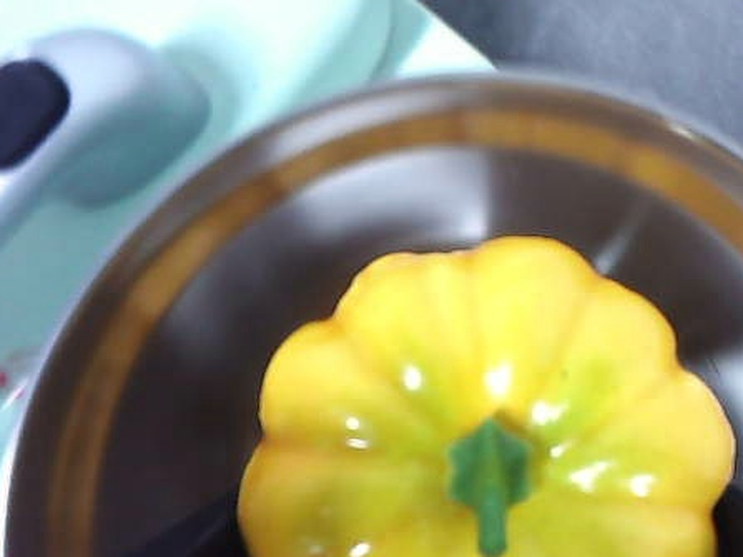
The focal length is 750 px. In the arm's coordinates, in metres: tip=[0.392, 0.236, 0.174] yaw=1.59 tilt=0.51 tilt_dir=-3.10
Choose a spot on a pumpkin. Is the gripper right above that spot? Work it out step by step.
Pumpkin: at (482, 481)
Spot straight below the gripper: (484, 510)
Offset right in the picture ≈ 0.000 m
Offset up in the picture ≈ 0.006 m
Picture right, in the arm's axes = (cos(yaw), sin(yaw)) = (cos(1.59), sin(1.59)) = (-0.019, 1.000)
Picture up, in the arm's axes = (-sin(yaw), cos(yaw)) = (-1.000, -0.019)
Move = offset right * picture right + offset up * picture up = 0.000 * (-0.019, 1.000) + 0.006 * (-1.000, -0.019) = (-0.006, 0.000) m
Goal = tip + move = (0.392, 0.236) + (-0.006, 0.000) = (0.386, 0.236) m
Length of the move = sqrt((-0.006)^2 + 0.000^2) = 0.006 m
Lined up (within 0.02 m)? 0.006 < 0.02, so yes
